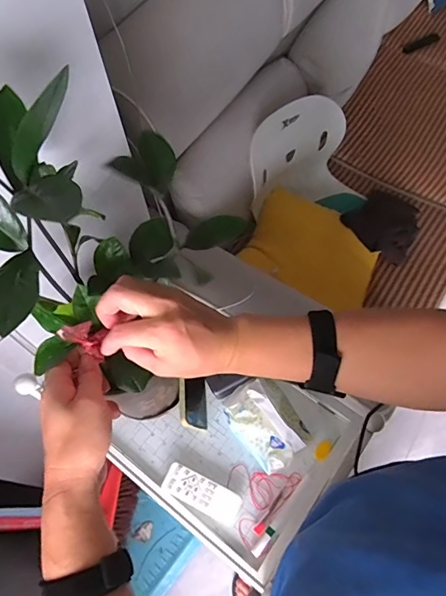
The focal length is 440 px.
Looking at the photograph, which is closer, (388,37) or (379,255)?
(379,255)

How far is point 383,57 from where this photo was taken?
1.472 meters

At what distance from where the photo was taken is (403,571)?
0.932 feet

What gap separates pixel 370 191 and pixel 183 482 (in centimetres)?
110.7

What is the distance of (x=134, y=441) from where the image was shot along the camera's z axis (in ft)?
2.344

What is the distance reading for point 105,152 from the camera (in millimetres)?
533

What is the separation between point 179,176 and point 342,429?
681 millimetres

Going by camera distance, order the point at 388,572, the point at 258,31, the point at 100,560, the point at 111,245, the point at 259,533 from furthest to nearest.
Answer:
the point at 258,31 → the point at 259,533 → the point at 111,245 → the point at 100,560 → the point at 388,572

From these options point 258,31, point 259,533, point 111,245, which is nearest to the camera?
point 111,245

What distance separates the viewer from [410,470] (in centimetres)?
41.4

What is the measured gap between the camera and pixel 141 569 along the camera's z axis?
3.885 feet

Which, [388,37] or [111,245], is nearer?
[111,245]

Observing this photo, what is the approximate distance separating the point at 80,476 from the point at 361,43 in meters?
1.602

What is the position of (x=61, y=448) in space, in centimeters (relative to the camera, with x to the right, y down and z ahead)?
(-13.3, 12.3, 35.7)

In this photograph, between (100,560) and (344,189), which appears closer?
(100,560)

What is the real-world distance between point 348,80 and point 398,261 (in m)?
0.750

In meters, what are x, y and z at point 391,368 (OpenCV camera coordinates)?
(0.140, 0.059, 0.363)

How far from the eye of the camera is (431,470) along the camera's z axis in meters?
0.380

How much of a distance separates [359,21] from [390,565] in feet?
5.260

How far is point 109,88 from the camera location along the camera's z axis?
1.683 feet

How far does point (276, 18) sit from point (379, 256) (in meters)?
0.664

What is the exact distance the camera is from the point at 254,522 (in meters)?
0.641

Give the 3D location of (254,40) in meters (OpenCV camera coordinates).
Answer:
(0.080, -0.656, 1.113)
